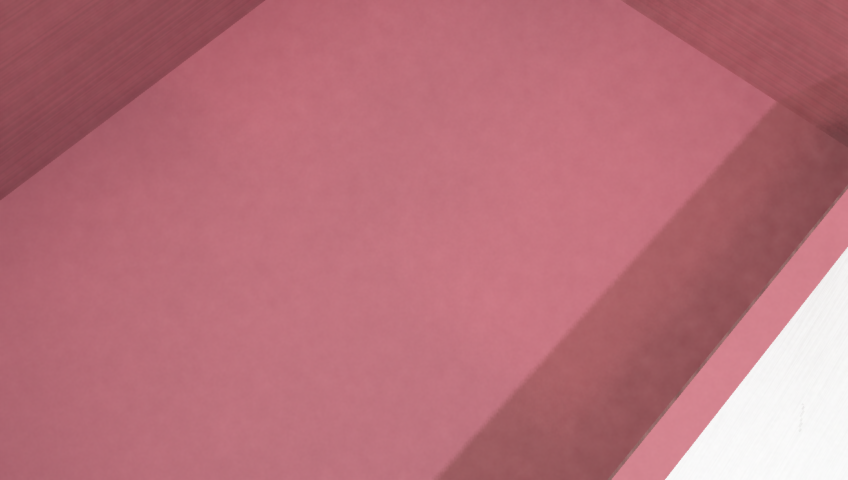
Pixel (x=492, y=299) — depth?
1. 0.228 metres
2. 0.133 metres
1.

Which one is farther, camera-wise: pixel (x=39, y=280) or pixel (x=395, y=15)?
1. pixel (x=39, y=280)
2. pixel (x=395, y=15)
2.

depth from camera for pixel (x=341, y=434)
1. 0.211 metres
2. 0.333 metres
1.

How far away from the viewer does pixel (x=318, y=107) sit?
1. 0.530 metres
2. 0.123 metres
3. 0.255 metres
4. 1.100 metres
3.

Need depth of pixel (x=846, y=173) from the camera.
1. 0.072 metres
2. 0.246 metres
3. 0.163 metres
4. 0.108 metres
2.

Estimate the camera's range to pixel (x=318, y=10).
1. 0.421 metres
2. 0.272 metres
2.

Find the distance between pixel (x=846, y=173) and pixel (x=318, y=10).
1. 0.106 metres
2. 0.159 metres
2.

